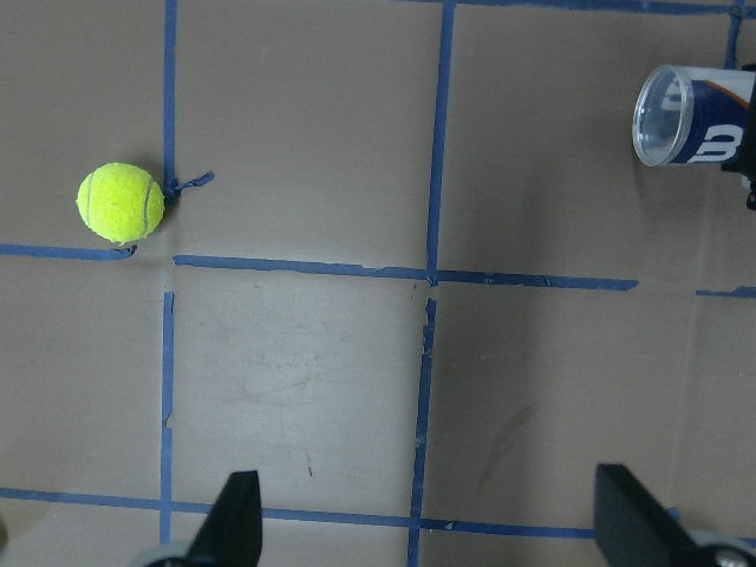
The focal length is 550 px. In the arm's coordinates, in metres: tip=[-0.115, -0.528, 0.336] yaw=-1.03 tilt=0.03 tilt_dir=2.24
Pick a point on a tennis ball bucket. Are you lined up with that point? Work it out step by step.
Tennis ball bucket: pixel (691, 109)
Going straight down, the gripper lands at: (406, 307)
Offset right in the image ~ 0.207 m
Offset up in the image ~ 0.157 m
Image right, in the arm's axes = (cos(yaw), sin(yaw)) = (cos(-1.03), sin(-1.03)) = (0.515, -0.857)
Image up, in the arm's axes = (-sin(yaw), cos(yaw)) = (0.857, 0.515)
Move = offset right * image right + offset up * image up = 0.207 * (0.515, -0.857) + 0.157 * (0.857, 0.515) = (0.241, -0.097) m
Target = tip + move = (-0.115, -0.528) + (0.241, -0.097) = (0.126, -0.625) m
Distance to move = sqrt(0.241**2 + (-0.097)**2) = 0.260 m
Lined up (within 0.02 m)? 0.260 >= 0.02, so no
